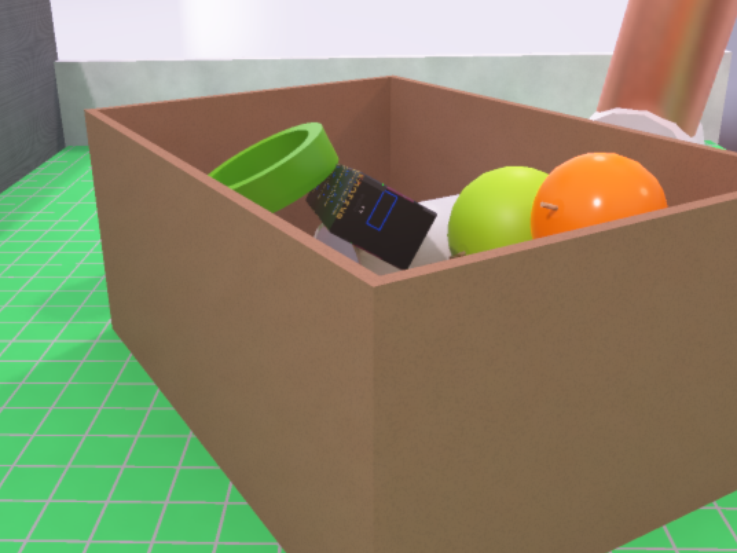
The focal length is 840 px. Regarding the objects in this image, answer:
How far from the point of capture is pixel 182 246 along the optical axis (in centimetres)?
45.6

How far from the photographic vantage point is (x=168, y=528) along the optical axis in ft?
1.41

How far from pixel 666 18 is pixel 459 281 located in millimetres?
442

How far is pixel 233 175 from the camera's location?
58.2 cm

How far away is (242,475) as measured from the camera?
0.45 meters

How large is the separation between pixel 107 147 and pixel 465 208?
0.793 ft

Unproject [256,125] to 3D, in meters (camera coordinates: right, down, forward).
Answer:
(-0.087, -0.117, 0.652)

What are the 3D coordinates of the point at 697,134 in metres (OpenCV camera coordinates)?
(0.277, -0.120, 0.728)

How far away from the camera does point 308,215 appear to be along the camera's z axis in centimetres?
70.3

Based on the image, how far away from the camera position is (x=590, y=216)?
1.317 ft

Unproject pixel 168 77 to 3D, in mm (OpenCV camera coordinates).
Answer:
(-284, -282, 1186)

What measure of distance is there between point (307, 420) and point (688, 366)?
0.594ft

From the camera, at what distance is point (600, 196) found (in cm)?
40.1

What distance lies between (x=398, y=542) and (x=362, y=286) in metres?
0.11

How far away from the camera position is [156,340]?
0.54 meters

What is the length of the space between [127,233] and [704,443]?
14.42 inches

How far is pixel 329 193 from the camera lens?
0.50 metres
